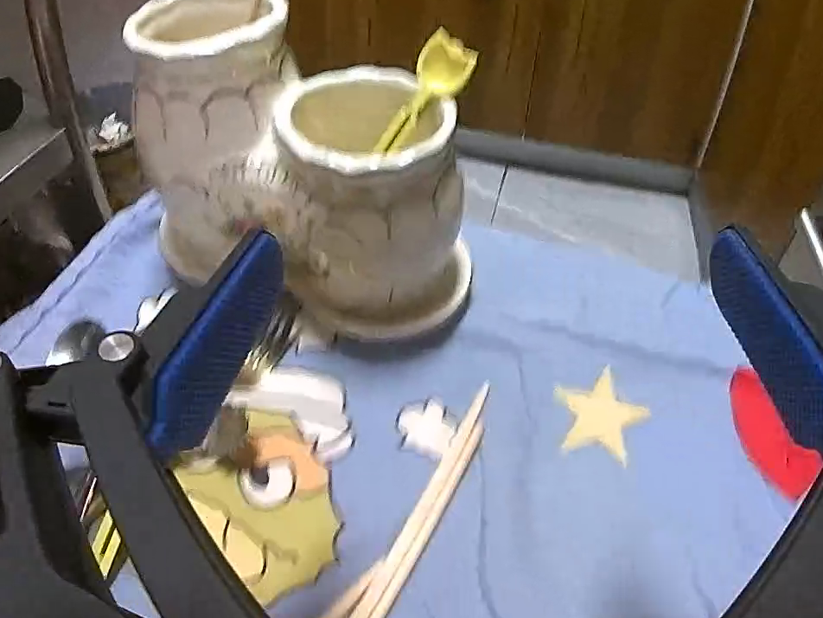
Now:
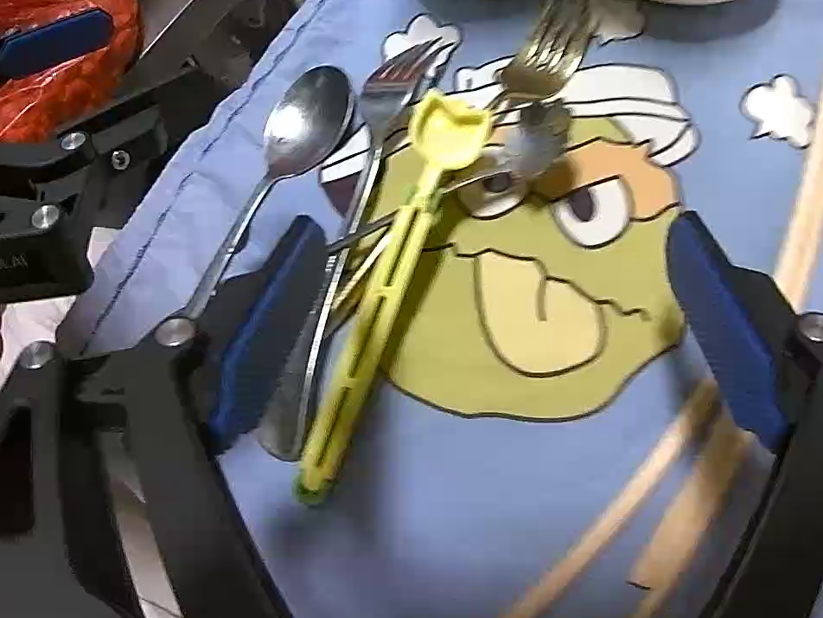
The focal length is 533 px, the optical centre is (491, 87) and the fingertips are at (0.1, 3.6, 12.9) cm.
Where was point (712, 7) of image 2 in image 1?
[382, 340]
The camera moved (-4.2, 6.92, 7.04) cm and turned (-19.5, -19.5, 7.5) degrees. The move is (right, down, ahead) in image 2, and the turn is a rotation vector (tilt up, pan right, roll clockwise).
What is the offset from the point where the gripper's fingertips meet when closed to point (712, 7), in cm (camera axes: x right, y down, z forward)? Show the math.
Match in image 1: (382, 340)
Lens distortion: too large to triangulate
Depth ≈ 21.8 cm
Right of the camera ≈ 9.7 cm
Down from the camera ≈ -3.5 cm
From the fingertips = (right, down, depth) − fingertips = (9.7, -3.5, 21.8) − (0.1, 3.6, 12.9) = (9.6, -7.1, 8.9) cm
Between the fingers? no
